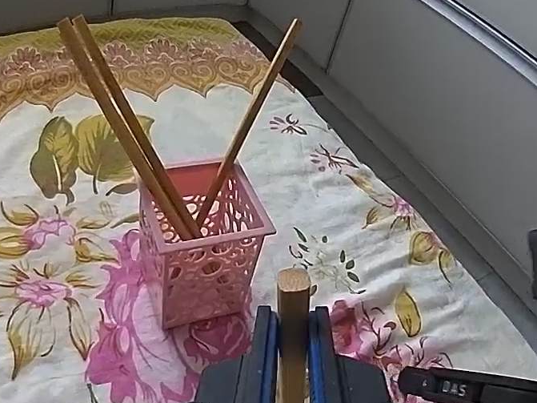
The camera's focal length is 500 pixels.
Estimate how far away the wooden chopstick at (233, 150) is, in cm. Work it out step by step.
Real span: about 16.6 cm
Endpoints: (197, 224), (299, 19)
Apparent span = sqrt((299 - 197)^2 + (224 - 19)^2) = 229 px
Distance = focal length * real span / apparent span = 500 * 16.6 / 229 = 36.2 cm
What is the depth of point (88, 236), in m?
0.392
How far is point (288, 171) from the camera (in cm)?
51.9
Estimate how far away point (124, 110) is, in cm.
29.4
